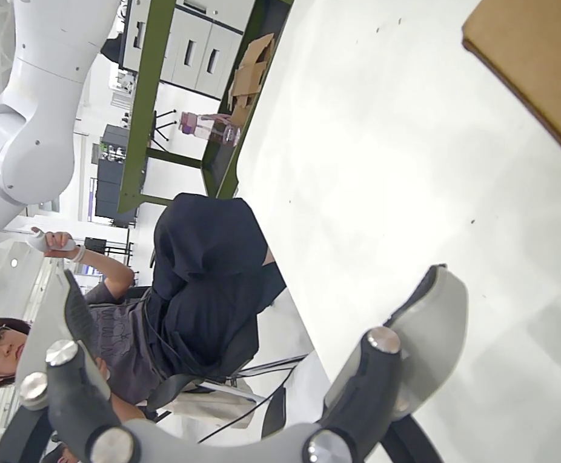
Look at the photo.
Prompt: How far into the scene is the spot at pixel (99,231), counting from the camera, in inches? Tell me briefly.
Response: Looks like 196.5in.

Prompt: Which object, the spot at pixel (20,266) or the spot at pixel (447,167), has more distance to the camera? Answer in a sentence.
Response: That's the spot at pixel (20,266).

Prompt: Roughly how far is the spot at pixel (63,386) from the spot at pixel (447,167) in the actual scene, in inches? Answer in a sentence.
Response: I get 8.7in.

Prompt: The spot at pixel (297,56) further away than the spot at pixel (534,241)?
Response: yes

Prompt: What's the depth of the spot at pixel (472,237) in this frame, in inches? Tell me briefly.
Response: Depth: 7.0in.

